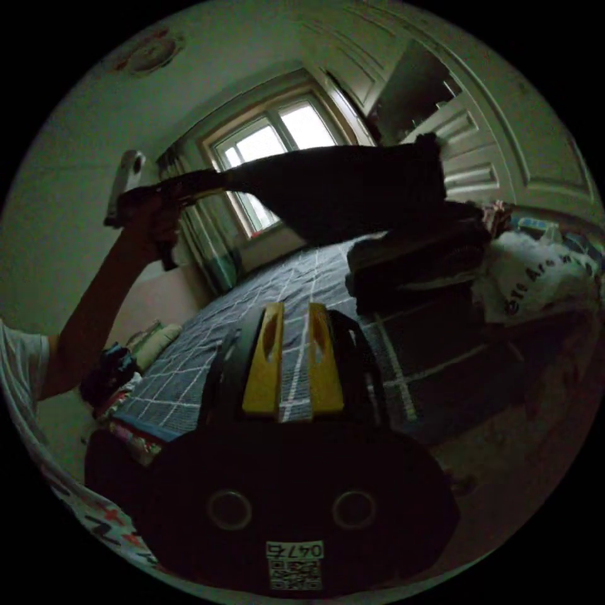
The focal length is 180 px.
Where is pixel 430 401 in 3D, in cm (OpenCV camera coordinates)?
(26.8, 19.8, 28.7)

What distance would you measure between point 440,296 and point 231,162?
14.858 ft

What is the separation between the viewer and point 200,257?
305.0 cm

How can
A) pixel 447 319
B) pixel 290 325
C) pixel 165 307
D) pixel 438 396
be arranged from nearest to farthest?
pixel 438 396 < pixel 447 319 < pixel 290 325 < pixel 165 307

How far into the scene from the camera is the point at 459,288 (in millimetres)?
470

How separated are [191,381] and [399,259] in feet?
3.585

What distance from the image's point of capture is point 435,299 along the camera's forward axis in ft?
1.759

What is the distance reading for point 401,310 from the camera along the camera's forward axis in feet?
1.944

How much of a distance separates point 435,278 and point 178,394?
1.221 m

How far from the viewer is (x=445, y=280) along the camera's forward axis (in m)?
0.480

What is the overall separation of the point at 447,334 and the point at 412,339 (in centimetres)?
10.6

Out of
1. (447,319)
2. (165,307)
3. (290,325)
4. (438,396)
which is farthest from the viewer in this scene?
(165,307)

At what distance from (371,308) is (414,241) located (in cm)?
30.5

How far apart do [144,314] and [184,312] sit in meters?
0.748

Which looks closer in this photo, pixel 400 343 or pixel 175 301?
pixel 400 343

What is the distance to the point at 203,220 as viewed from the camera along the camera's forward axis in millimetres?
2900

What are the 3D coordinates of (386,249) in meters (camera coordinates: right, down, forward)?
(0.290, -0.204, 0.561)

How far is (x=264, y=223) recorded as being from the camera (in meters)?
3.480

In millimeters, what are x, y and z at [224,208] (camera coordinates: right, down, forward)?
(-1621, -2038, 3096)

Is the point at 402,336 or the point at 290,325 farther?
the point at 290,325

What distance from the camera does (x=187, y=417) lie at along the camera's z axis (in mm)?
529

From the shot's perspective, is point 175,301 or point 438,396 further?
point 175,301

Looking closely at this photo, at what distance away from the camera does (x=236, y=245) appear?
3.326 m
